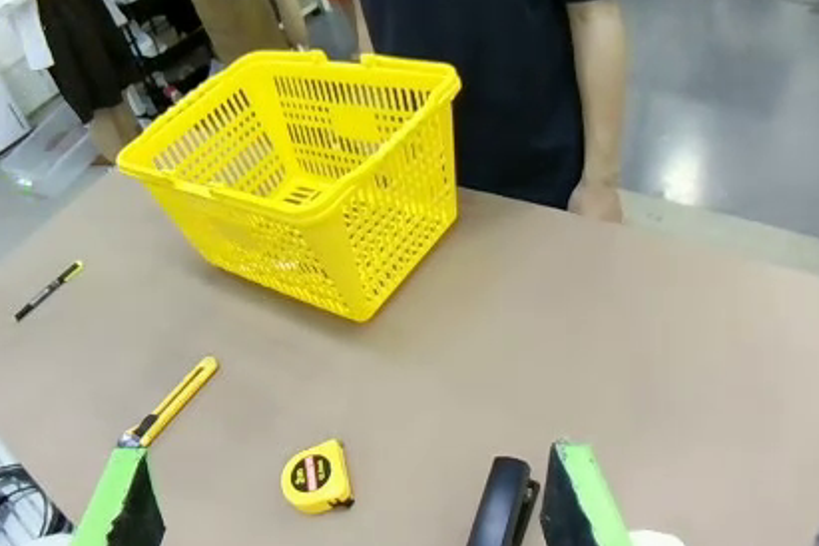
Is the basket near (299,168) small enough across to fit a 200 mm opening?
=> no
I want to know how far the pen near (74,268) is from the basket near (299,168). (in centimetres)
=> approx 37.7 cm
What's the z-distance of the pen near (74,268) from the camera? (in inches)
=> Around 41.1 in.
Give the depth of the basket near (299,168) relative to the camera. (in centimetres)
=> I'd estimate 99.7 cm.
